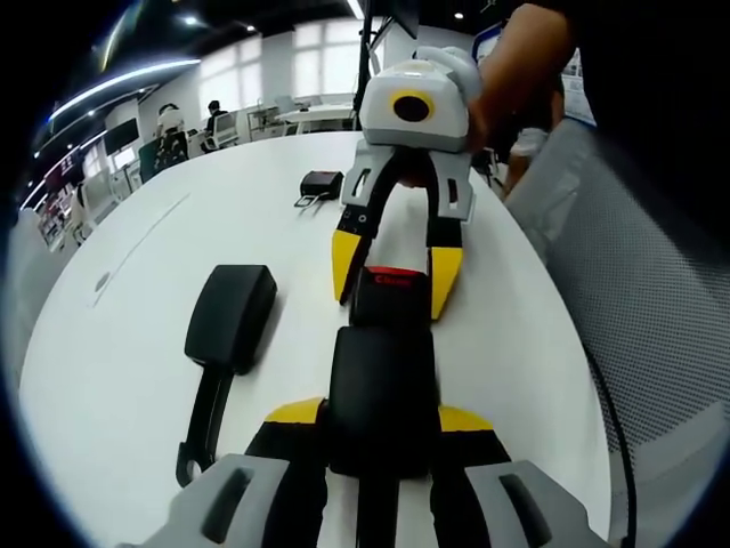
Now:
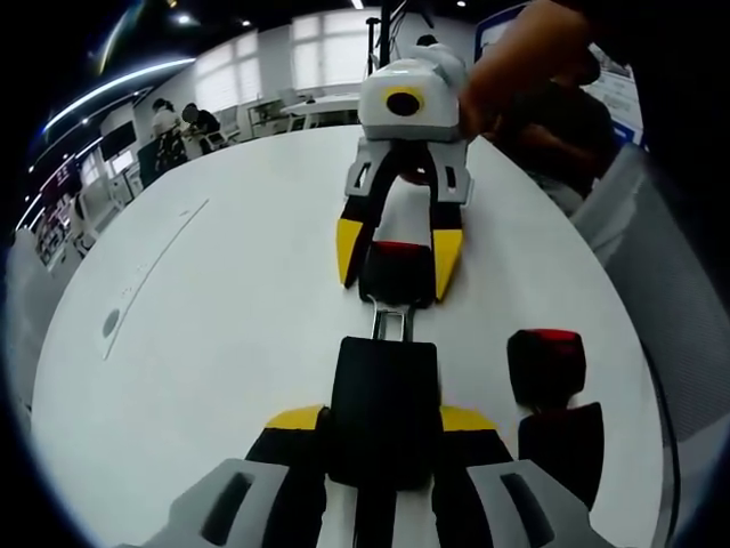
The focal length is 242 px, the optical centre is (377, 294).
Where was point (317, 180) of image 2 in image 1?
[271, 177]
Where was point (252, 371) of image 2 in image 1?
[181, 298]
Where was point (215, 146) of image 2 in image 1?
[213, 148]
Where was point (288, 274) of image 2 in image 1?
[223, 240]
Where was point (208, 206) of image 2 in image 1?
[187, 198]
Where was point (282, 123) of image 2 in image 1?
[279, 130]
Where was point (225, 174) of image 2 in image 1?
[207, 173]
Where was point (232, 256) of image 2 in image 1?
[193, 231]
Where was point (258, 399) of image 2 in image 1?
[178, 314]
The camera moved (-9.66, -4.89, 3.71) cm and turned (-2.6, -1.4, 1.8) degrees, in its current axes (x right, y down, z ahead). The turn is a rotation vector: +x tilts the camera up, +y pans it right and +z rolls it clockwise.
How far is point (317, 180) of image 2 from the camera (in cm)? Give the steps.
Match in image 1: (271, 177)
Lens distortion: too large to triangulate
Depth: about 31.4 cm
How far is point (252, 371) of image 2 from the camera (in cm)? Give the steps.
Match in image 1: (181, 298)
Lens distortion: too large to triangulate
Depth: about 13.8 cm
